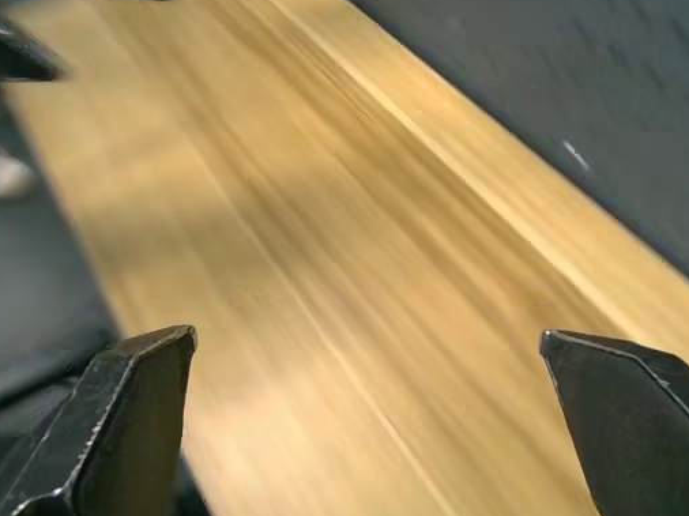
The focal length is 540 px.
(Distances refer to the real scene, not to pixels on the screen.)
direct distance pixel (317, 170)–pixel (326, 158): 1.2 cm
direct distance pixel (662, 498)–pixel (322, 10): 45.6 cm
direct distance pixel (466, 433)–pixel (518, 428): 2.5 cm
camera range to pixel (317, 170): 35.7 cm
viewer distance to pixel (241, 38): 43.9 cm
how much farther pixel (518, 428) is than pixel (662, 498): 18.9 cm
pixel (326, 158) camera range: 36.3 cm
